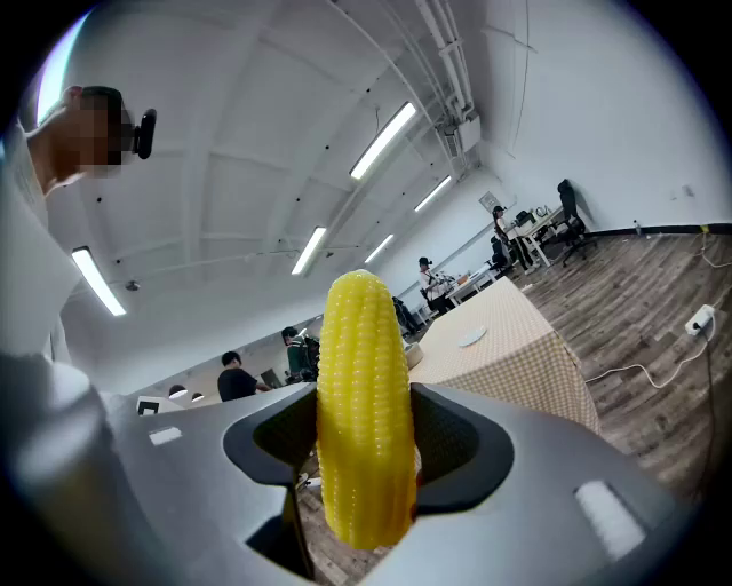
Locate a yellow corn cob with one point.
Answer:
[363, 389]

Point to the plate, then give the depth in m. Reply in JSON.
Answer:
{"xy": [472, 338], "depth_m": 0.699}

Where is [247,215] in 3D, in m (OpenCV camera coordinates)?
(-2.035, -1.388, 2.481)

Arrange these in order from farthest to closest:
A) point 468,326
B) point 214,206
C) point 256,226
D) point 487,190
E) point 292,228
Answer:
point 487,190
point 292,228
point 256,226
point 214,206
point 468,326

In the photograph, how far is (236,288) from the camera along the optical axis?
3.374m

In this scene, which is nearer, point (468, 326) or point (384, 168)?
point (468, 326)

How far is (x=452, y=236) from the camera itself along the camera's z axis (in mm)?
4868

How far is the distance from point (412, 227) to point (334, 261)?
2.862m

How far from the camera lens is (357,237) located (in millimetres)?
4857

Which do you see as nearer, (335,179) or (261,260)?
(335,179)

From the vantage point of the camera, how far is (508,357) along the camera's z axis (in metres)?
0.418

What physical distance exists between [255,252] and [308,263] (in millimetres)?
1461

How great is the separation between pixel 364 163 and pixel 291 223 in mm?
1956

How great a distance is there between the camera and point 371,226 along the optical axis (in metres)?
4.736

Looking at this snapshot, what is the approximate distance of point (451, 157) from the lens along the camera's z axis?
9.700 feet

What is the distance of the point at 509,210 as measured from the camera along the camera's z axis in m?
3.670

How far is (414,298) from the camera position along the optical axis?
6.137 metres

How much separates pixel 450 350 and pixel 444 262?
511.0cm

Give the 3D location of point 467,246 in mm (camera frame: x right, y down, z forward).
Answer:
(3078, -1505, 4701)
